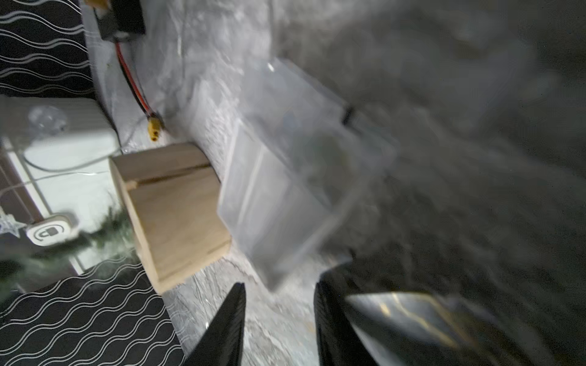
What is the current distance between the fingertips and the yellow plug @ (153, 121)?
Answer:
18.2 cm
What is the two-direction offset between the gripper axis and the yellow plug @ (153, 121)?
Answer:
12.1 cm left and 4.8 cm up
